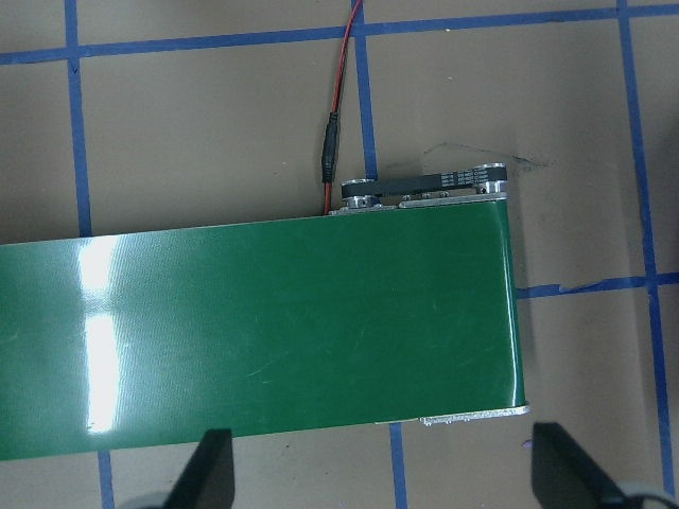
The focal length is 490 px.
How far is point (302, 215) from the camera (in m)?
0.417
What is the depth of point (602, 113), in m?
0.432
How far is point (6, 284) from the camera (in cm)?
33.9
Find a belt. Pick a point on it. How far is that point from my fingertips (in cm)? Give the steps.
Where the fingertips would meet: at (378, 435), depth ≈ 16.0 cm
Belt: at (254, 339), depth ≈ 34.8 cm
Forward = object depth - fingertip depth = 34.8 - 16.0 = 18.8 cm
Right of the fingertips ≈ -7.6 cm
Down from the fingertips ≈ 0.3 cm
Total distance = √(forward² + right² + down²) = √(18.8² + (-7.6)² + 0.3²) = 20.3 cm
